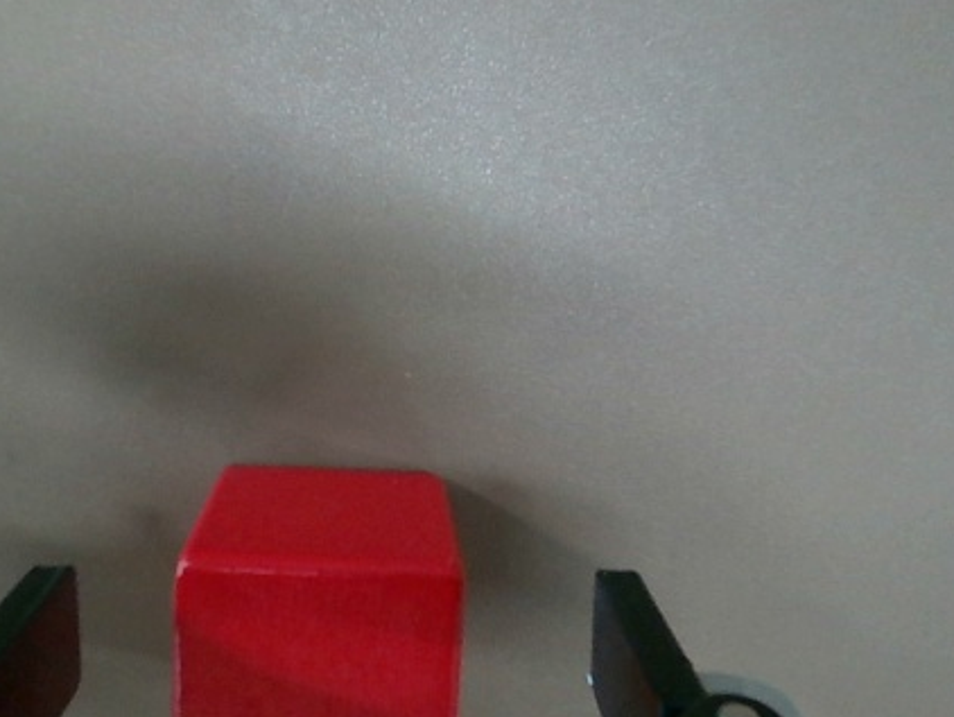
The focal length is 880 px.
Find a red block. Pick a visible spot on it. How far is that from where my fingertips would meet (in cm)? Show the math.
Where the fingertips would meet: at (338, 590), depth ≈ 16.4 cm
Red block: at (319, 577), depth ≈ 14.6 cm
Forward = object depth - fingertip depth = 14.6 - 16.4 = -1.8 cm
Right of the fingertips ≈ -0.2 cm
Down from the fingertips ≈ -0.9 cm
Total distance = √(forward² + right² + down²) = √((-1.8)² + (-0.2)² + (-0.9)²) = 2.0 cm
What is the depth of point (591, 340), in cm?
19.3
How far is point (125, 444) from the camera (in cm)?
19.2
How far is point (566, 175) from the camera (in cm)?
18.9
